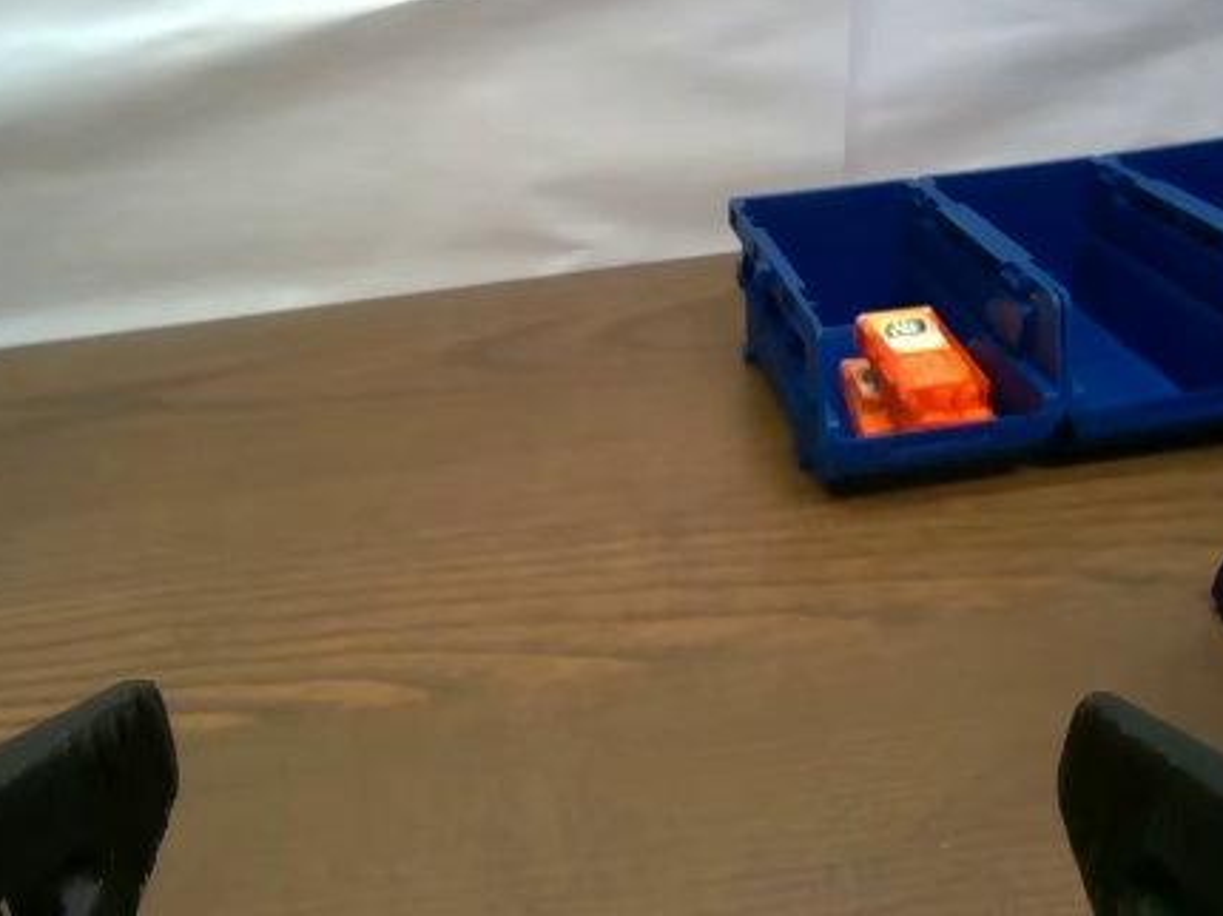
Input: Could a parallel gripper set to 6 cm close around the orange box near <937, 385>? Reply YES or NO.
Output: YES
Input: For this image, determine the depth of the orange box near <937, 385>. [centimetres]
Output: approx. 38.0 cm
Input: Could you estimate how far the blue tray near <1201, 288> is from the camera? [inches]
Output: approx. 16.0 in
